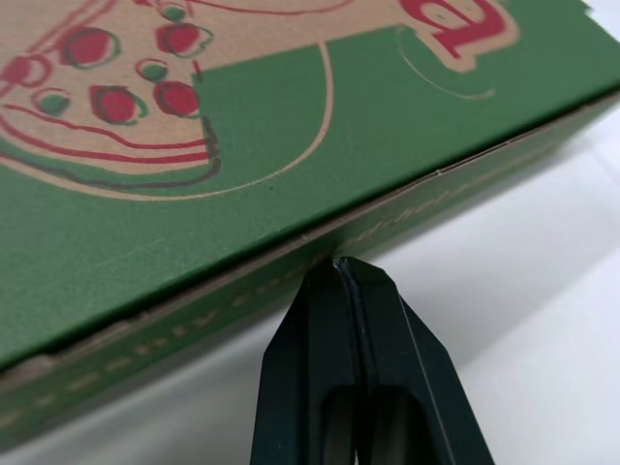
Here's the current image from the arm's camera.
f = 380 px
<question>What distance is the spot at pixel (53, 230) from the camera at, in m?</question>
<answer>0.066</answer>
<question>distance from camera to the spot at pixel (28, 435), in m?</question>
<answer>0.097</answer>
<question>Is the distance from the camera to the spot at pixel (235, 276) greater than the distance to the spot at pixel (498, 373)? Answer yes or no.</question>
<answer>no</answer>
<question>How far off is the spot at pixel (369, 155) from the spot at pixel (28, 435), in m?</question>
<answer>0.111</answer>
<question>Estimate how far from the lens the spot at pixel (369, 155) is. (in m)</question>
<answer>0.084</answer>
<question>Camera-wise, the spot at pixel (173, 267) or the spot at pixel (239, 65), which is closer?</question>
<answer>spot at pixel (173, 267)</answer>
